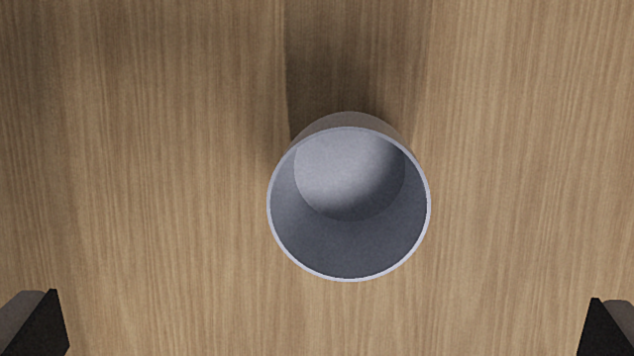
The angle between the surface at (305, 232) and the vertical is 3°.
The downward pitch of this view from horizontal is 73°.
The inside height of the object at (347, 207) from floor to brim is 4 cm.
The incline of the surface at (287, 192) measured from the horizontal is 84°.
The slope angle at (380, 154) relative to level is 0°.
